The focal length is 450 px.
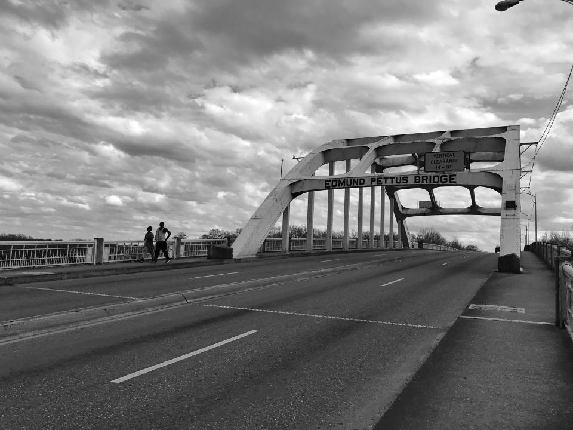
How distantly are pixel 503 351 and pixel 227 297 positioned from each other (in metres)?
7.09

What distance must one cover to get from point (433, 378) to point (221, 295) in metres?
7.63

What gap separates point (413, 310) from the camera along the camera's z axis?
10953mm

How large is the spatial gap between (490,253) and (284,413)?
61119 millimetres

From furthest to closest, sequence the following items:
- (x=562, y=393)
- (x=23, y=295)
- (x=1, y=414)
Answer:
(x=23, y=295)
(x=562, y=393)
(x=1, y=414)

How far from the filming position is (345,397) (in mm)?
4973

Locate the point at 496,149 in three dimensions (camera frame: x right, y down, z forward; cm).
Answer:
(1584, -493, 3369)

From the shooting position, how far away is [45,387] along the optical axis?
5.07 meters

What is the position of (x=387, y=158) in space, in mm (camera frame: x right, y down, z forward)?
(10776, -6043, 47812)

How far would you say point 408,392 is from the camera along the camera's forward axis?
5.24m

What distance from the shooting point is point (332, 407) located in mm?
4676

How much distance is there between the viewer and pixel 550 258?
28031 mm

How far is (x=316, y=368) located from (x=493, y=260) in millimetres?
32801

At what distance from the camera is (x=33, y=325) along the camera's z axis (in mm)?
7883

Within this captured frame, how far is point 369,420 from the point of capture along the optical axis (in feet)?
14.5

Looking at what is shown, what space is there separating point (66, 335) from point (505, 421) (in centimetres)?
676

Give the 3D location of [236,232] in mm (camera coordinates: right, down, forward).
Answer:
(-7720, 2727, 69125)

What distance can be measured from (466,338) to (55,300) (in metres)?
9.71

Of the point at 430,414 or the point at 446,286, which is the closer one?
the point at 430,414

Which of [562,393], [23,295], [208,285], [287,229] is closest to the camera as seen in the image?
[562,393]

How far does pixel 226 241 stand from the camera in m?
31.0

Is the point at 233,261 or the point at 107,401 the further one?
the point at 233,261
